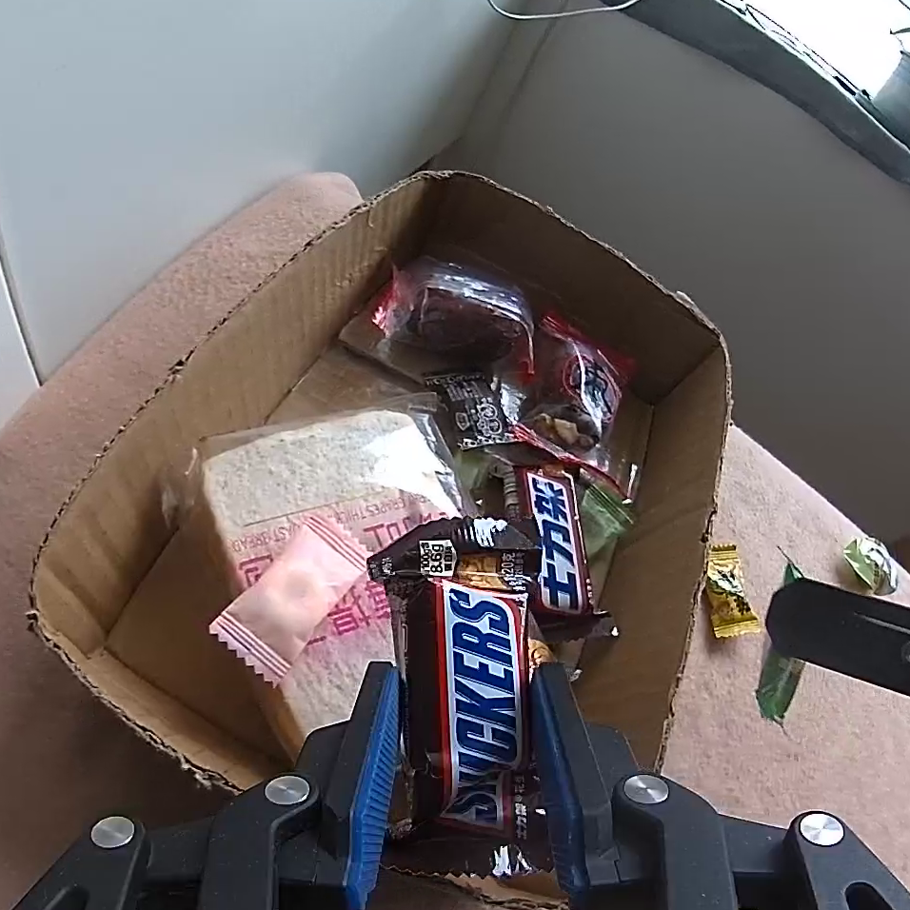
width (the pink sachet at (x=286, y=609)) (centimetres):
2.0
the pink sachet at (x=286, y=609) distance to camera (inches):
5.6
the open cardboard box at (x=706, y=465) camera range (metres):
0.219
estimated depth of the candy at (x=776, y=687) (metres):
0.121
